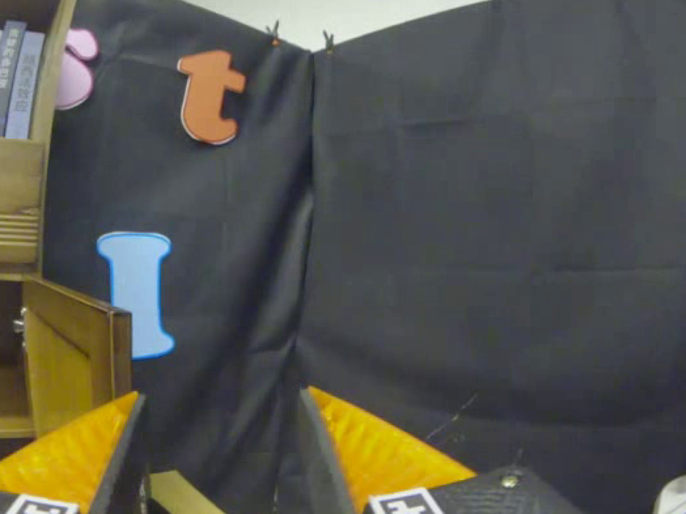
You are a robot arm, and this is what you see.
Along the camera's viewing axis, the spot at pixel (32, 51) is 0.295 m out.
Along the camera's viewing axis, the spot at pixel (47, 488) is 0.067 m out.
Along the camera's viewing axis, the spot at pixel (20, 59) is 0.285 m out.
Along the camera's viewing axis, the spot at pixel (317, 504) is 0.096 m out.
Along the camera's viewing axis, the spot at pixel (45, 487) is 0.067 m out.
Along the camera's viewing axis, the spot at pixel (127, 417) is 0.115 m out.
